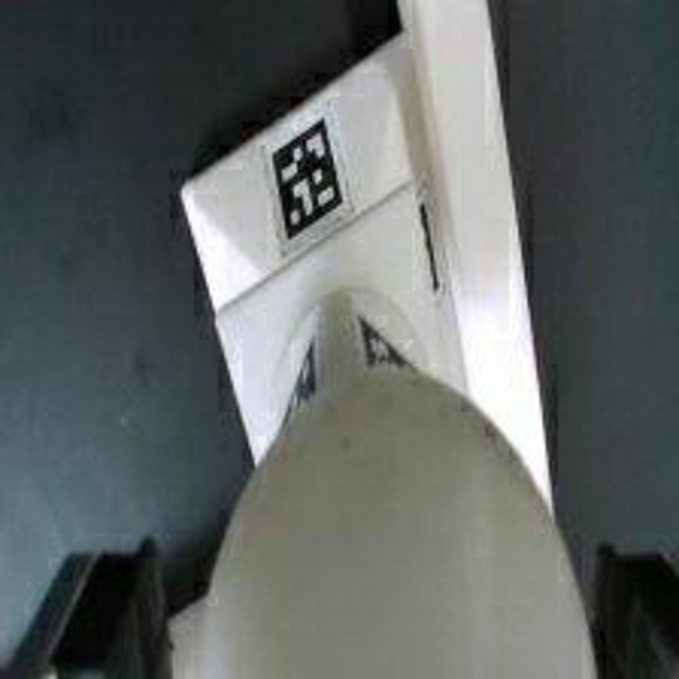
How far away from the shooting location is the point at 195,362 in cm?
19.7

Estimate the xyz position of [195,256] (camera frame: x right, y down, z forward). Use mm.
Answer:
(-59, -17, 189)

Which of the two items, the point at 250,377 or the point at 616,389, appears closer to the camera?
the point at 250,377

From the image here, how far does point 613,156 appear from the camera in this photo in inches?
7.76

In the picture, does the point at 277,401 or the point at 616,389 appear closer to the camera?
the point at 277,401

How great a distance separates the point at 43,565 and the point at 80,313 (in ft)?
0.227

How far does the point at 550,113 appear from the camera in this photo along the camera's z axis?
0.191 metres

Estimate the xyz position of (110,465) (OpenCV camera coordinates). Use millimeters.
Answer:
(-98, 31, 202)

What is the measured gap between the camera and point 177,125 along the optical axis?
0.179 m

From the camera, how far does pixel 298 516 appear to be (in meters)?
0.062

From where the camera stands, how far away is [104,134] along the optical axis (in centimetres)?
17.7

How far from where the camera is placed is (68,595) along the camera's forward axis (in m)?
0.075

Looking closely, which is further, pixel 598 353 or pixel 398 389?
pixel 598 353

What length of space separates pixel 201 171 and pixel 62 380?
0.075 meters

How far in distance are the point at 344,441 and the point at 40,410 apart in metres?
0.177

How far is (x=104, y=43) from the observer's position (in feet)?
0.560

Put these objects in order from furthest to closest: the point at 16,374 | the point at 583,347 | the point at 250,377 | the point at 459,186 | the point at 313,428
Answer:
the point at 583,347, the point at 16,374, the point at 459,186, the point at 250,377, the point at 313,428

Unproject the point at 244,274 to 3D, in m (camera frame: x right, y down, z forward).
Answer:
(-0.036, -0.012, 0.173)

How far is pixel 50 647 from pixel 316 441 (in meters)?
0.041

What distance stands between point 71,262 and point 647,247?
0.236 metres

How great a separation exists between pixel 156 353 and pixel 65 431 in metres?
0.042

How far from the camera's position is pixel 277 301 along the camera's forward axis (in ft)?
0.424

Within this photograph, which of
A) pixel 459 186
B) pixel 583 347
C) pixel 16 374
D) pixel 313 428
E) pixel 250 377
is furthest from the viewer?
pixel 583 347
